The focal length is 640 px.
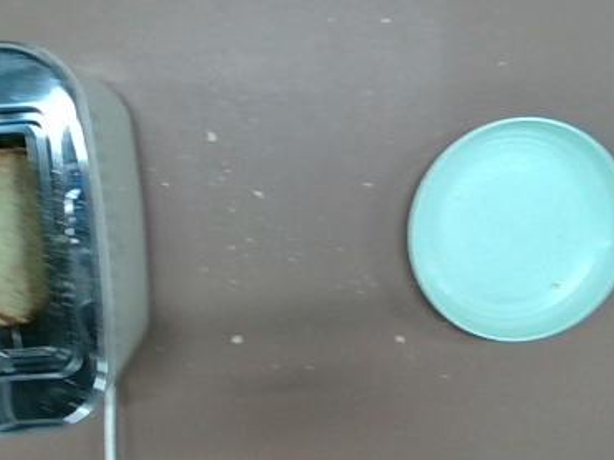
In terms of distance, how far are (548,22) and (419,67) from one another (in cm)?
11.9

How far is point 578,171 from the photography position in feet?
1.933

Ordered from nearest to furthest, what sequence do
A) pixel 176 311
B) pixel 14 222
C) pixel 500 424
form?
1. pixel 14 222
2. pixel 176 311
3. pixel 500 424

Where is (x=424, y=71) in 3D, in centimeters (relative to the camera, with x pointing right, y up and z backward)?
(10.2, 13.7, -57.8)

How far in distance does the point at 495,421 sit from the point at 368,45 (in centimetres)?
36.9

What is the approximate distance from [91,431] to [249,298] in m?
0.195

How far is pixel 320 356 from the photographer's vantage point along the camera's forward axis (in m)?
0.594

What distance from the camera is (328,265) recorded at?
587 mm

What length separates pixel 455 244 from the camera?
0.590m

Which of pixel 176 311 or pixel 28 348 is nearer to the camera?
pixel 28 348

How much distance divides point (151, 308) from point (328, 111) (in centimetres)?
23.8

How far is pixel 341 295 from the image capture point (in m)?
0.591

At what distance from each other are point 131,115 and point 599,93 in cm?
41.5

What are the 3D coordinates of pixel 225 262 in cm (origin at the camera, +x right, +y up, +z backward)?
(-7.4, -3.0, -57.8)

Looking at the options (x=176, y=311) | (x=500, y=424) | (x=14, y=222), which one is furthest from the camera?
(x=500, y=424)

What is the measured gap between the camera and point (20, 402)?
0.394 metres

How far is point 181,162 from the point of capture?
1.859ft

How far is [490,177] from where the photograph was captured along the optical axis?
58.7 cm

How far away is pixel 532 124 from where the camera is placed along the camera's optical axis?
576mm

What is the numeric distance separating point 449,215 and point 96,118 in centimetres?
31.9

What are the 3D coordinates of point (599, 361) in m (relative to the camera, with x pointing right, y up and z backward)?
(0.278, -0.126, -0.619)

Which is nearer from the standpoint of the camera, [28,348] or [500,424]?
[28,348]

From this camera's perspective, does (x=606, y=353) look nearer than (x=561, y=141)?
No
